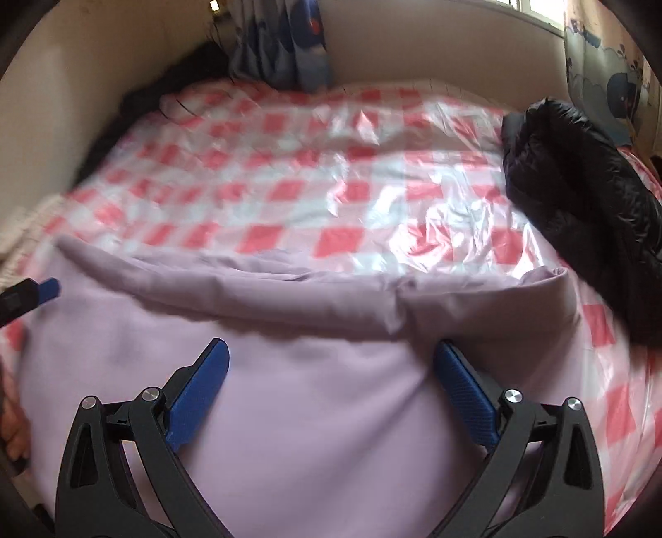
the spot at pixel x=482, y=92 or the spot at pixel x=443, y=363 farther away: the spot at pixel x=482, y=92
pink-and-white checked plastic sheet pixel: x=290, y=186
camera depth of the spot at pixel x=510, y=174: 32.0 cm
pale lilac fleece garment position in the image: x=290, y=414
